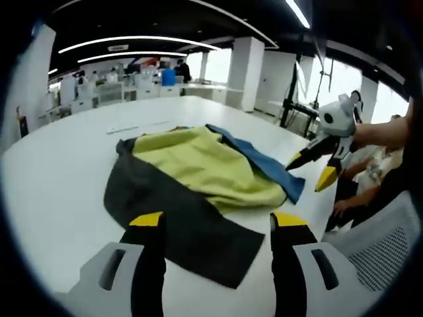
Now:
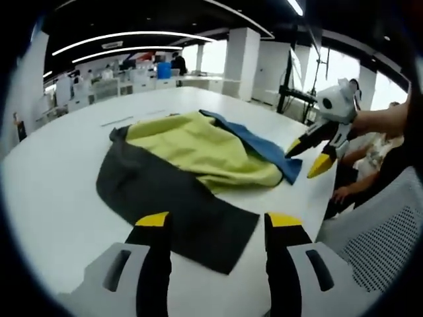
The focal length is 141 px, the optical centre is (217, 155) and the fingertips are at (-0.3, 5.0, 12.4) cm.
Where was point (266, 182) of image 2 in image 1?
[270, 203]
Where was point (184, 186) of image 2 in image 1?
[194, 207]
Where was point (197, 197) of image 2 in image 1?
[206, 218]
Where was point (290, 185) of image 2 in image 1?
[293, 204]
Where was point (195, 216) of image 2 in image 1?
[204, 236]
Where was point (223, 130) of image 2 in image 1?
[229, 147]
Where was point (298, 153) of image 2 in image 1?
[298, 166]
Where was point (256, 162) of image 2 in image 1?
[262, 183]
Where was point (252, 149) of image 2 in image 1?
[257, 168]
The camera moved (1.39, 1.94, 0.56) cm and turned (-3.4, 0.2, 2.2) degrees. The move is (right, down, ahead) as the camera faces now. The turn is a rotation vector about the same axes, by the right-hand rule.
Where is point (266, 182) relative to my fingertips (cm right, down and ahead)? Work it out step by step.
In image 1: (270, 203)
Lens distortion: too large to triangulate
Depth ≈ 20.3 cm
Right of the camera ≈ 7.4 cm
Down from the camera ≈ 4.2 cm
From the fingertips = (right, down, depth) - fingertips = (7.4, 4.2, 20.3) - (-0.3, 5.0, 12.4) = (7.7, -0.8, 7.9) cm
If I closed now, would that point be between the fingertips? no
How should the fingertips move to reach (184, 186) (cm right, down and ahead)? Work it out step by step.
In image 1: (194, 207)
Lens distortion: too large to triangulate
Depth ≈ 17.5 cm
Right of the camera ≈ -4.3 cm
Down from the camera ≈ 4.1 cm
From the fingertips = (right, down, depth) - fingertips = (-4.3, 4.1, 17.5) - (-0.3, 5.0, 12.4) = (-4.0, -0.9, 5.1) cm
If I closed now, would that point be between the fingertips? no
